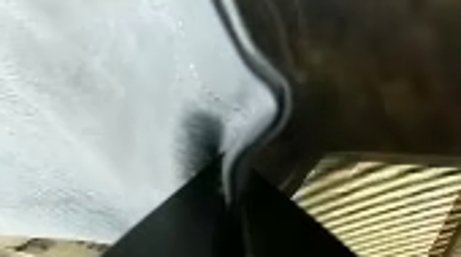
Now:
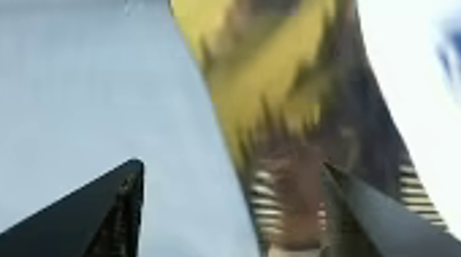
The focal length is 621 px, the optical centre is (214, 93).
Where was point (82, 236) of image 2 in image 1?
on the gripper
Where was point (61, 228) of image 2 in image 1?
on the gripper
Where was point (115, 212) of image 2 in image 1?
on the gripper
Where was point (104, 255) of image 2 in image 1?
on the gripper
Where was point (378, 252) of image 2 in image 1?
on the gripper
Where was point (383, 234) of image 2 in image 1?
on the gripper
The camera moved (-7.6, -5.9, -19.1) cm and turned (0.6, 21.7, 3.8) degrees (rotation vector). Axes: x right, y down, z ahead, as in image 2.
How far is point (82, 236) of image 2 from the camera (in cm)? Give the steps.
Same point in image 1: it moves with the camera, so can't triangulate
Estimated depth: about 14.6 cm
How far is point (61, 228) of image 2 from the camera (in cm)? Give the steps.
Same point in image 1: it moves with the camera, so can't triangulate
Estimated depth: about 14.4 cm
